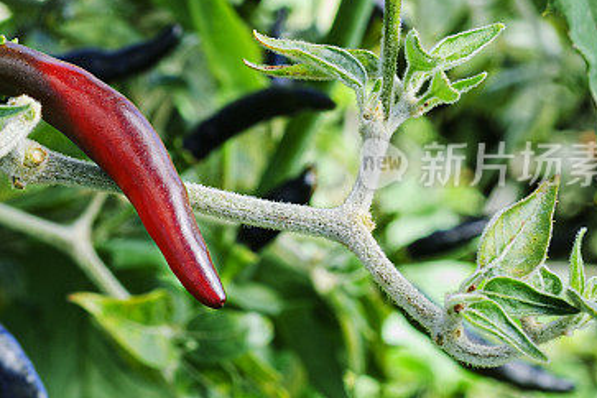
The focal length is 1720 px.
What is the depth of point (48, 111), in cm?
38.2
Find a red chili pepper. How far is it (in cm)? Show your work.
Location: (117, 155)
Endpoints: (12, 43), (222, 303)
Apparent size = √((222 - 12)² + (303 - 43)²) = 334 px
Real size ≈ 7.4 cm
Distance from the camera = focal length · real size / apparent size = 1720 · 7.4 / 334 = 38.1 cm
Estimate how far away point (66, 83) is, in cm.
38.2
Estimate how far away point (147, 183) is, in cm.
37.4
